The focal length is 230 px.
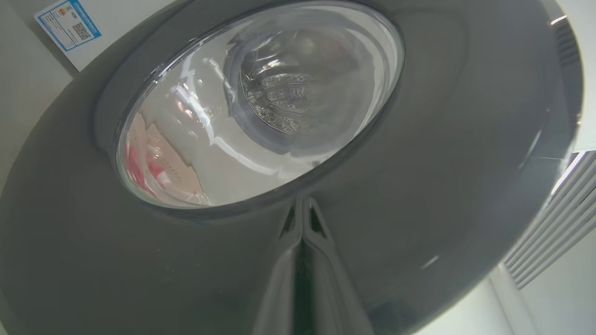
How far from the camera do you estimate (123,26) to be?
362mm

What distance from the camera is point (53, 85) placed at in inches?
16.69

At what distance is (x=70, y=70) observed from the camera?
1.324 ft
